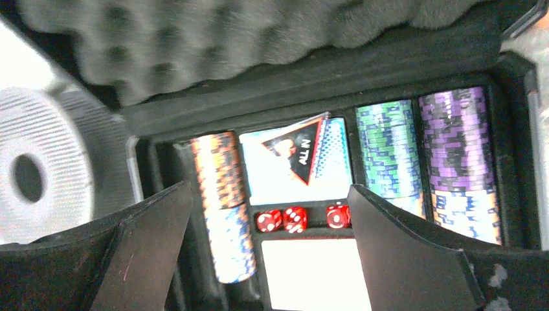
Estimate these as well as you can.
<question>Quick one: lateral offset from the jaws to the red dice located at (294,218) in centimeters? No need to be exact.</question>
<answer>right by 2 cm</answer>
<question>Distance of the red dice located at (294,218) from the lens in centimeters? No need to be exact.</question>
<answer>about 25 cm</answer>
